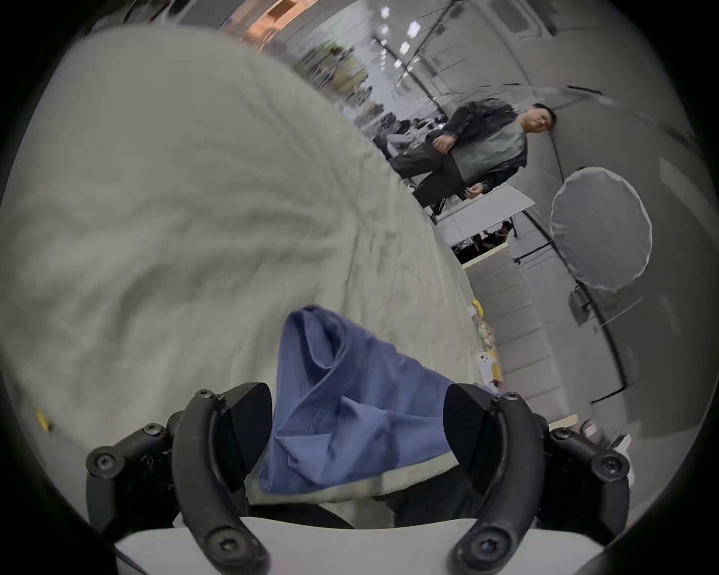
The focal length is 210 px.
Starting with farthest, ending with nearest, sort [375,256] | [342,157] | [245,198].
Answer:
[342,157]
[375,256]
[245,198]

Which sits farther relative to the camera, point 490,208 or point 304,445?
point 490,208

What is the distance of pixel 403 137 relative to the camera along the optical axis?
3266mm

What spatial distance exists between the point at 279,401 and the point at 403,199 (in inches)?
29.89

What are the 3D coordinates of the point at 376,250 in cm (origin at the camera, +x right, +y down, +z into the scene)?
(2.7, -6.0, 32.9)

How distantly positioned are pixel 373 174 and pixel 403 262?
32.2 cm

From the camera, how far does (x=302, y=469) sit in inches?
3.88

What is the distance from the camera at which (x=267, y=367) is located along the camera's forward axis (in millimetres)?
120

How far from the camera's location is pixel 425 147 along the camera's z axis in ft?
3.416

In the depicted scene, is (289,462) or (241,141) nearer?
(289,462)

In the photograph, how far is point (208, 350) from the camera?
9.5 centimetres

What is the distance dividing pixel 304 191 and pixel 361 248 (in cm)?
10.6

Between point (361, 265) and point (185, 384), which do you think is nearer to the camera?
point (185, 384)

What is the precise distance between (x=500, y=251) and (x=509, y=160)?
0.622 metres

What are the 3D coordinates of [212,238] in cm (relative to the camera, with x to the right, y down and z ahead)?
(-10.2, -3.5, 12.2)

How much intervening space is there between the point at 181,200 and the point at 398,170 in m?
1.340

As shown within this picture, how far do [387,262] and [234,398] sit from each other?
0.302 m

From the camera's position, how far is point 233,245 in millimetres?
135

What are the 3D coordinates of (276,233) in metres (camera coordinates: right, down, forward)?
(-0.073, -0.048, 0.175)

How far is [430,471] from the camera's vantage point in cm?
20.1

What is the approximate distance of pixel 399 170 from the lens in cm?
120.2

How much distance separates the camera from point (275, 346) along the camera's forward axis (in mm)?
131

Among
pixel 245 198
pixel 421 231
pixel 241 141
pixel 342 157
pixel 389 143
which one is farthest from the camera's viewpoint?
pixel 389 143
